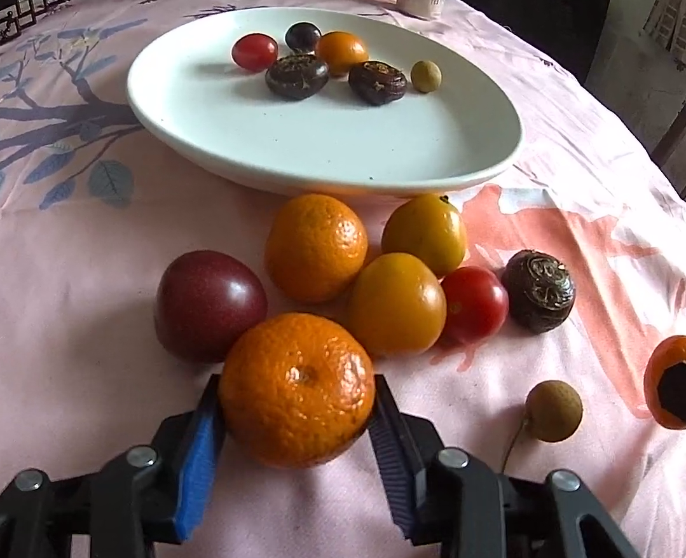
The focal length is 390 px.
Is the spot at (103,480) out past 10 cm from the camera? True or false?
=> False
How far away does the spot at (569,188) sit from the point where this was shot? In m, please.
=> Approx. 0.248 m
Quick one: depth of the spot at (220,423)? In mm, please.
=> Approx. 98 mm
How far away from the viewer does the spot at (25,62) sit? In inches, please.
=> Approx. 10.4 in
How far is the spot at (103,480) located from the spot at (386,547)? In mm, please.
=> Approx. 91 mm
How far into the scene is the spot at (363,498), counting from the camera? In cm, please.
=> Approx. 11.6 cm
